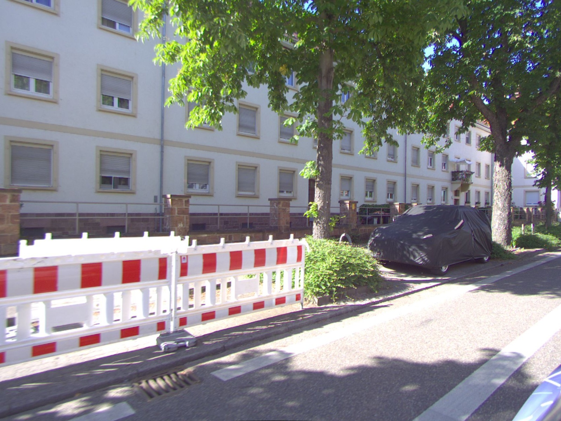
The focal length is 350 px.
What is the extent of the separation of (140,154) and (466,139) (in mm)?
32466

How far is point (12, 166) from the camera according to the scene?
1159 centimetres

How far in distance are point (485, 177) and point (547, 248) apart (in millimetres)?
28331

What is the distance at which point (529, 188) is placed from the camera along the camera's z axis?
37975 millimetres

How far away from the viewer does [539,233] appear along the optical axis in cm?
1391

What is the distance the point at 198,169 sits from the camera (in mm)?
16073

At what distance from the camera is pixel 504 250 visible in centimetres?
1124

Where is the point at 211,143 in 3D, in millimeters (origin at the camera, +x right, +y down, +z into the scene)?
(-3240, -3041, 16331)

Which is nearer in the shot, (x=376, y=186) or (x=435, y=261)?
(x=435, y=261)

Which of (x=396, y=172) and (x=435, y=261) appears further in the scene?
(x=396, y=172)

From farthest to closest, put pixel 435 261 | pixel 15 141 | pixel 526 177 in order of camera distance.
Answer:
pixel 526 177 → pixel 15 141 → pixel 435 261

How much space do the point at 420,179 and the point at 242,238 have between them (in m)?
23.1

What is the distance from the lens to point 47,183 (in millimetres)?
12239

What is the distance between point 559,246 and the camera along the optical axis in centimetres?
1456

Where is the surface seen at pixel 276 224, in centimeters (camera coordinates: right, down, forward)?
(-13, 42, 1134)

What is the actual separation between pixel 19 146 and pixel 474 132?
1520 inches

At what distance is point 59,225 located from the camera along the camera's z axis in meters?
12.4

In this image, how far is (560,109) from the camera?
51.1ft

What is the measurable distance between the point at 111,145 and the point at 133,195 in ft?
6.61

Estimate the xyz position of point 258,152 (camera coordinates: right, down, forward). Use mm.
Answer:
(-1157, -2932, 18109)

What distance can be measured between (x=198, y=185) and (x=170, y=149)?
6.70 ft

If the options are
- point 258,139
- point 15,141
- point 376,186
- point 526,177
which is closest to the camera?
point 15,141
